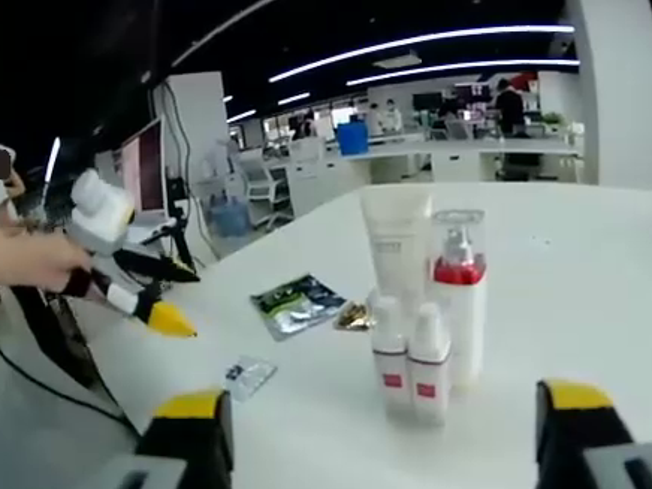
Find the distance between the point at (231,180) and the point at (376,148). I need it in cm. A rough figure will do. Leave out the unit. 189
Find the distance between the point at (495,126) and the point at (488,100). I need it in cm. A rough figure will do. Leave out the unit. 98
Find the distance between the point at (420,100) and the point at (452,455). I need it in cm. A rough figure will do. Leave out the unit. 524
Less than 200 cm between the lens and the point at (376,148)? no
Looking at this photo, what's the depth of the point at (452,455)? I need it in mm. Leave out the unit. 189
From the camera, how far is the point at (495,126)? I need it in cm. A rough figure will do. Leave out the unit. 328
